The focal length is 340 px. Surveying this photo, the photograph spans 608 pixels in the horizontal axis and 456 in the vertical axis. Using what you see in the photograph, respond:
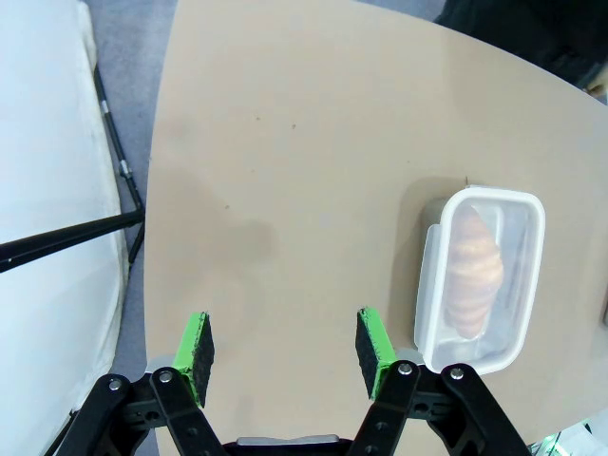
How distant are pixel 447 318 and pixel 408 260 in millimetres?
88

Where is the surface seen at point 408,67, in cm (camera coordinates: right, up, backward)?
(11.5, 17.3, -31.5)

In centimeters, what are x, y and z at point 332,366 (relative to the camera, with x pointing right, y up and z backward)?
(3.8, -13.9, -34.9)

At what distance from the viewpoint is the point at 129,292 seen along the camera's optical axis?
1233 millimetres

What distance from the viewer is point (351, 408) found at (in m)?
0.361

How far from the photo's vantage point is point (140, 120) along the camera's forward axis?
1.180 metres

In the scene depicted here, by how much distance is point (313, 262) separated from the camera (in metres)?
0.330

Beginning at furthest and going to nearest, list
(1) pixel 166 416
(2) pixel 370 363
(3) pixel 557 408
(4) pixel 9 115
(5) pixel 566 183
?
1. (4) pixel 9 115
2. (3) pixel 557 408
3. (5) pixel 566 183
4. (2) pixel 370 363
5. (1) pixel 166 416

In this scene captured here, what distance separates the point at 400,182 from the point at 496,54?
0.700 feet

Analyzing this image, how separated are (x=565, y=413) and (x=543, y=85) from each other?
55.6cm

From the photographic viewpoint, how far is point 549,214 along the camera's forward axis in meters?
0.361

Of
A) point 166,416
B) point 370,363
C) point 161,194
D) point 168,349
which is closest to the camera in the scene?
point 166,416

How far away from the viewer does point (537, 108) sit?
1.118ft

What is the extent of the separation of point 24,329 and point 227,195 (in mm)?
767

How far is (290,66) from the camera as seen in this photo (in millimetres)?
302

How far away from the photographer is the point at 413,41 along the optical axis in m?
0.312

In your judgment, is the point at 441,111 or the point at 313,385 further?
the point at 313,385

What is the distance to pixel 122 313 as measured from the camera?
1240 millimetres

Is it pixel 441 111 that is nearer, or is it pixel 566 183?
pixel 441 111

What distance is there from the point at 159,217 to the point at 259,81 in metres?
0.159

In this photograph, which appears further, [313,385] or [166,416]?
[313,385]

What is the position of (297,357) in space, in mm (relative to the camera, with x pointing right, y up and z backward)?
(1, -127, -343)

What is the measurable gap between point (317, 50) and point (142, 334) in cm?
129.3
